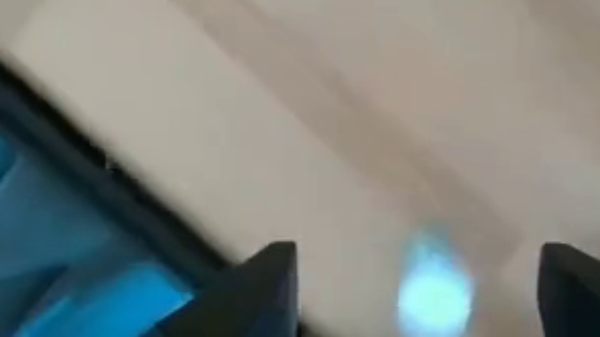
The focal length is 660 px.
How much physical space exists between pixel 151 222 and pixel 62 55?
0.085m

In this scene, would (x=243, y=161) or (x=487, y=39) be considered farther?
(x=243, y=161)

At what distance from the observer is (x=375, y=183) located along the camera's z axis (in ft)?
0.977

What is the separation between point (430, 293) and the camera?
0.783 feet

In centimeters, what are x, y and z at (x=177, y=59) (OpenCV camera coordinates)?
(-5.3, -4.8, 30.3)

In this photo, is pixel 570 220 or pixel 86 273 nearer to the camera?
pixel 570 220

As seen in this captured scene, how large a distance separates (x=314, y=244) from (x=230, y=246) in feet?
0.128

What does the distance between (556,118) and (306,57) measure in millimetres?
112

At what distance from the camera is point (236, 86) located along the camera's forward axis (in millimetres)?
300

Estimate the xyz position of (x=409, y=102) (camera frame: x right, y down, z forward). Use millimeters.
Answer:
(48, -29, 289)

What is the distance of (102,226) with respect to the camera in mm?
319

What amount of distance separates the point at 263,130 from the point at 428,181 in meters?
0.077

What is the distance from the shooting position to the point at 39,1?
30.8cm

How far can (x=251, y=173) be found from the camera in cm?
30.7

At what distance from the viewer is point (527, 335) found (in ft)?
0.977

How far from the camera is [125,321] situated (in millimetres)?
319

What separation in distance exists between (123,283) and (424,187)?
147mm

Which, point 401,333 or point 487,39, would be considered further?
point 401,333

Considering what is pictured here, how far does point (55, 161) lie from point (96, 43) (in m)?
0.057

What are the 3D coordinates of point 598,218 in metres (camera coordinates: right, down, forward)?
(0.132, 0.022, 0.284)

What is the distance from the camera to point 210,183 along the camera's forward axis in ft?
1.019
